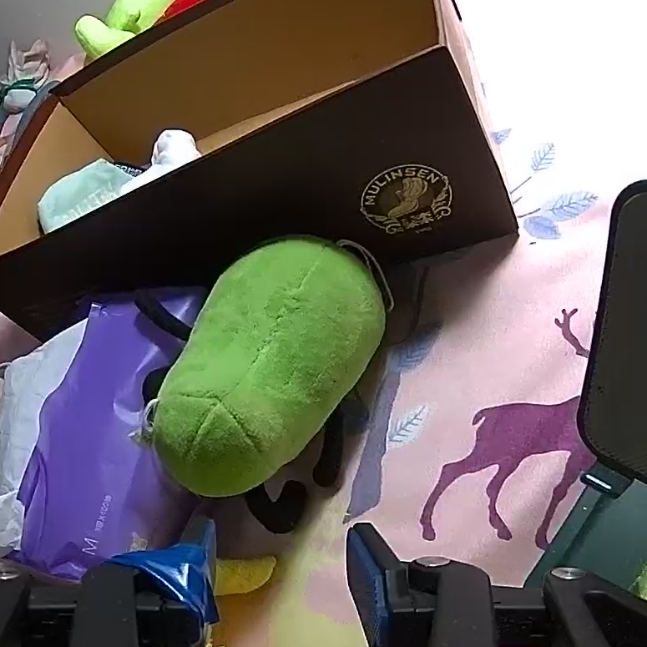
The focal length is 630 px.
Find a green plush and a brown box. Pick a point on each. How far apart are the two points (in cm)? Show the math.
Green plush: at (288, 329), depth ≈ 23.7 cm
Brown box: at (353, 98), depth ≈ 22.8 cm
Difference across the image ≈ 9.5 cm
Depth difference = 23.7 − 22.8 = 0.9 cm
Distance = √(difference across the image² + depth difference²) = √(9.5² + 0.9²) = 9.5 cm
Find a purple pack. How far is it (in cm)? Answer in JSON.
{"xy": [98, 494], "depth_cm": 24.8}
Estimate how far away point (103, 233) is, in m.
0.287
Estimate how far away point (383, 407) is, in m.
0.278
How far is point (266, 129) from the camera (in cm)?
24.0
